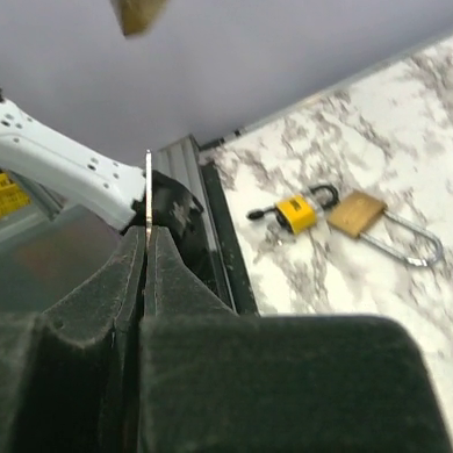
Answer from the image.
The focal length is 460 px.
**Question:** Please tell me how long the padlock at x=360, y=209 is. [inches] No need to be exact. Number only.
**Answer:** 5

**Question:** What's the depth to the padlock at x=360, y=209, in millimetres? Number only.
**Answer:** 535

